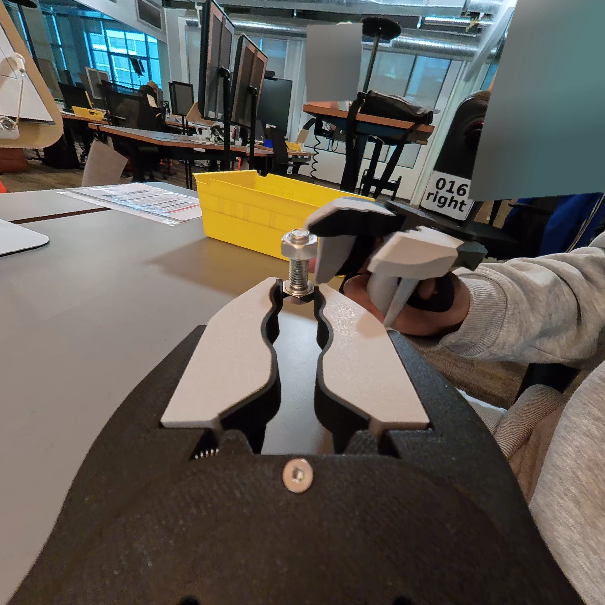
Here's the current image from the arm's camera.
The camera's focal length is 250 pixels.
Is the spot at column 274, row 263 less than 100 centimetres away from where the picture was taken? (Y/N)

Y

